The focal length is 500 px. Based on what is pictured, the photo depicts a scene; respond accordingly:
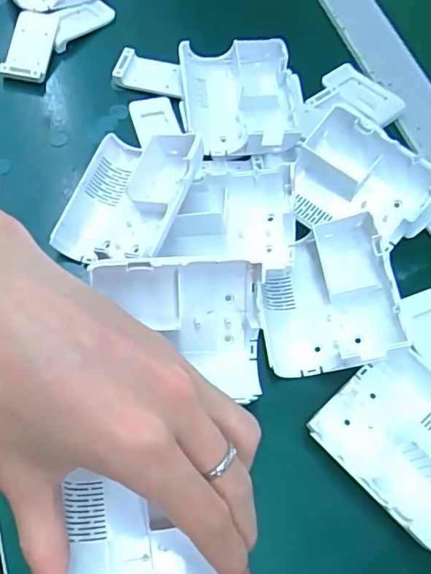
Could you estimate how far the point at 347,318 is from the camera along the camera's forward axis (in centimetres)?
27.3

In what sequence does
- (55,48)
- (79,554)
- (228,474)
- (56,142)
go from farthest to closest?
(55,48) → (56,142) → (79,554) → (228,474)

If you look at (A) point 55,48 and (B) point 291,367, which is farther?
(A) point 55,48

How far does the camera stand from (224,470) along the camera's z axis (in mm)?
179

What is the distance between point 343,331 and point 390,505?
0.292ft

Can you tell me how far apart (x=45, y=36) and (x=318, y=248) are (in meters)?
0.238

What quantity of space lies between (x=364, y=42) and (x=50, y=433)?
369mm

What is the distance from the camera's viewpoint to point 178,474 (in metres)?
0.159

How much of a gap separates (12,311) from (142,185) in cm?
13.8

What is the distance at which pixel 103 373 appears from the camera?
0.160 meters

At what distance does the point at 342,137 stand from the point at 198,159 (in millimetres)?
102

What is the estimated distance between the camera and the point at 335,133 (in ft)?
1.049

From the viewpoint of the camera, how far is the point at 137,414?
0.515 ft

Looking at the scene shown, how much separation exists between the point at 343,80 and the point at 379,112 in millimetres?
39

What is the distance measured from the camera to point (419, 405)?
262 millimetres

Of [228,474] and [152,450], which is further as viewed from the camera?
[228,474]

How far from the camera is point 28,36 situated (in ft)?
1.164

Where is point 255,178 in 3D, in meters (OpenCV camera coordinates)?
(0.022, -0.061, 0.295)

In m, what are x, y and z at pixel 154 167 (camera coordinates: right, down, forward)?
(-0.035, -0.067, 0.290)

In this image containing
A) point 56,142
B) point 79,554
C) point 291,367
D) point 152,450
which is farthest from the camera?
point 56,142

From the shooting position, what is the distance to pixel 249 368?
25.3 cm

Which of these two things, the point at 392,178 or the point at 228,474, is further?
the point at 392,178

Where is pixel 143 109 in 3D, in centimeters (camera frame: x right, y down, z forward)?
(-4.9, -11.7, 34.4)
